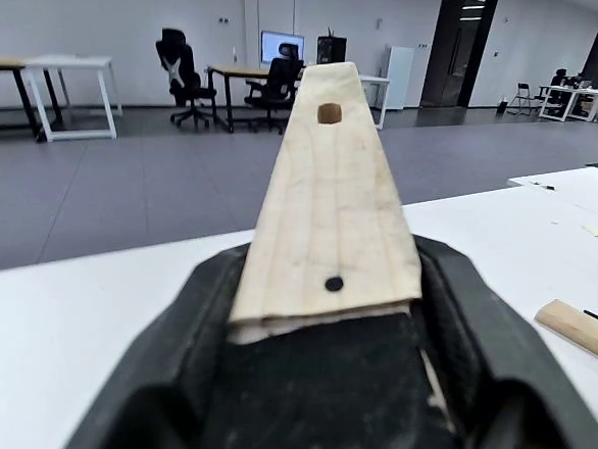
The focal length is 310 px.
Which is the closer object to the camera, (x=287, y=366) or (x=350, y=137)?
(x=287, y=366)

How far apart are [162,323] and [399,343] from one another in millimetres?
48

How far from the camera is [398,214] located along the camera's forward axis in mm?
82

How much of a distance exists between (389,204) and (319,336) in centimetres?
4.1

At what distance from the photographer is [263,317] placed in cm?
6.8

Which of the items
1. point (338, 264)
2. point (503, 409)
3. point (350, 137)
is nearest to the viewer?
point (503, 409)

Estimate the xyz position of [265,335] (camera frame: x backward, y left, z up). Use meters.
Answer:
(-0.067, 0.007, -0.024)

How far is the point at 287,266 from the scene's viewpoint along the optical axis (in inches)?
2.97

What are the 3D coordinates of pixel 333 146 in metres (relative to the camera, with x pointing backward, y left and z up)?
(-0.107, -0.012, 0.027)

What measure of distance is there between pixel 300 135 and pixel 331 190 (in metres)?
0.032

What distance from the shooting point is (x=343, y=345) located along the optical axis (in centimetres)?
6.3

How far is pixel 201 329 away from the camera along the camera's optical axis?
6.2 cm

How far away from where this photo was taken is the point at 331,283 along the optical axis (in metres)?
0.071

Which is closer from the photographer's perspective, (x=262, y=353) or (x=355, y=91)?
(x=262, y=353)

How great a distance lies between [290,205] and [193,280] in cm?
3.4

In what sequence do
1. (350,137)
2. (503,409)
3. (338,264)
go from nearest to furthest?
(503,409)
(338,264)
(350,137)

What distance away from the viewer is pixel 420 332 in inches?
2.60

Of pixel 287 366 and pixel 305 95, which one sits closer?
pixel 287 366

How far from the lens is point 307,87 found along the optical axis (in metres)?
0.138

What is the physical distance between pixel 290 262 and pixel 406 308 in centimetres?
2.9

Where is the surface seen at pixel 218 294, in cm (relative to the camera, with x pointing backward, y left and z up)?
(-6.8, 1.8, -1.5)

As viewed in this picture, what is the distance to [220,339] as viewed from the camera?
6.5 centimetres

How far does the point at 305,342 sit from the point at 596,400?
364 mm
